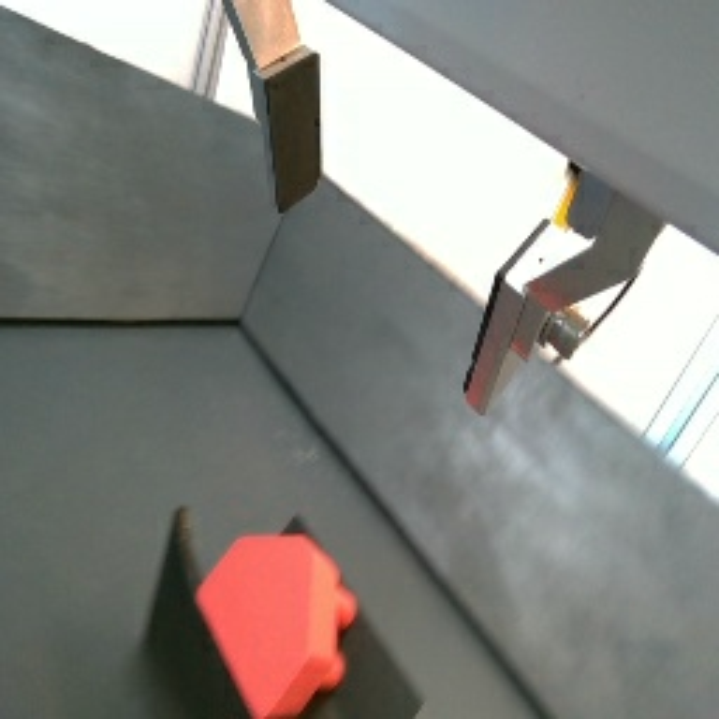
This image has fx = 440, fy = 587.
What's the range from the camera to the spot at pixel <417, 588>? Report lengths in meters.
0.368 meters or so.
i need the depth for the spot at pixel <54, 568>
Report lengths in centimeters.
Looks like 24.8 centimeters.
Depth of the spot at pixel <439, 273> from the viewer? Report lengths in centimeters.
Roughly 51.6 centimeters from the viewpoint.
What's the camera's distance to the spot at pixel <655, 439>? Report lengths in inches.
Somewhere near 17.3 inches.
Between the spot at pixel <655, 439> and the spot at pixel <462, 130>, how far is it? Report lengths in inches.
About 14.1 inches apart.
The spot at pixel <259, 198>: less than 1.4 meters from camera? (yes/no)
yes
